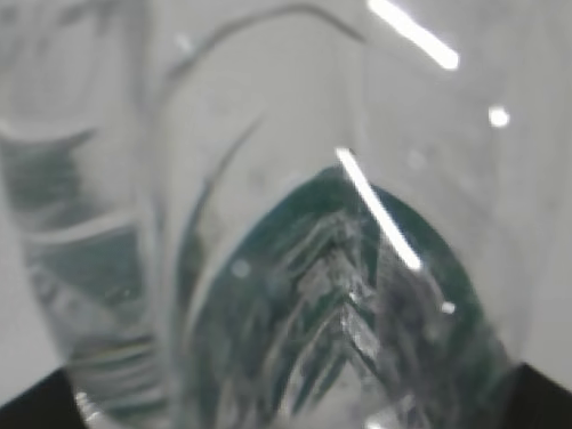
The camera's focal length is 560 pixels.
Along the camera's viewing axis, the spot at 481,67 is 35.7 cm out.
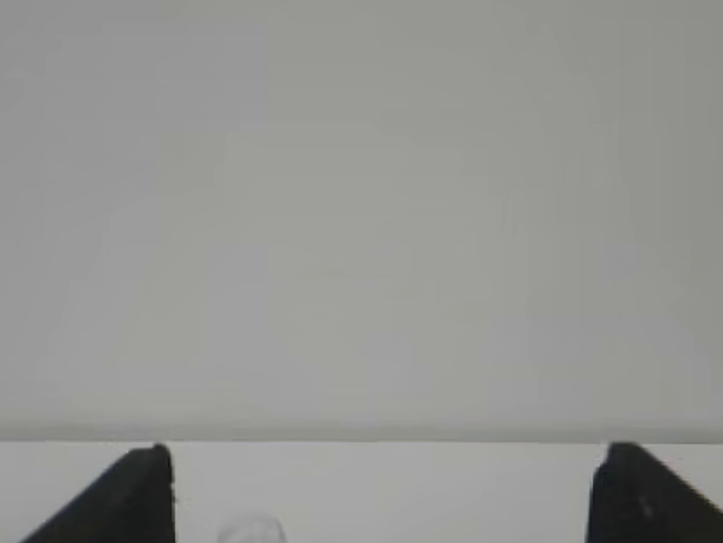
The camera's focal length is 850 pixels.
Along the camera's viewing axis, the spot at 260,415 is 70.8 cm out.
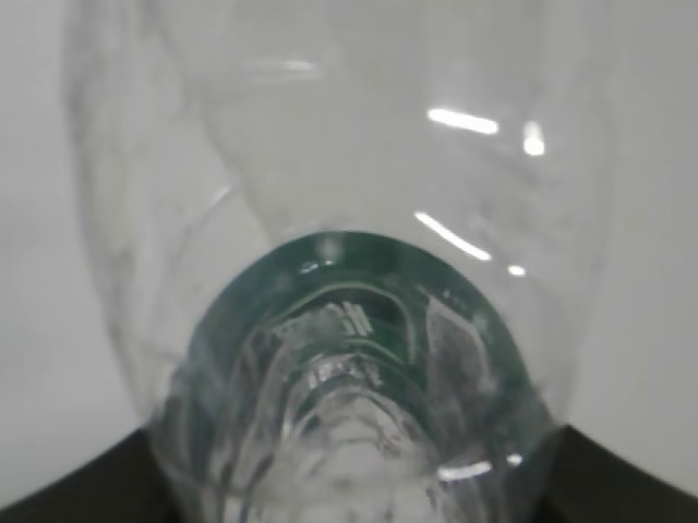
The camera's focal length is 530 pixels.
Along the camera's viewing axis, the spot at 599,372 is 40.9 cm out.
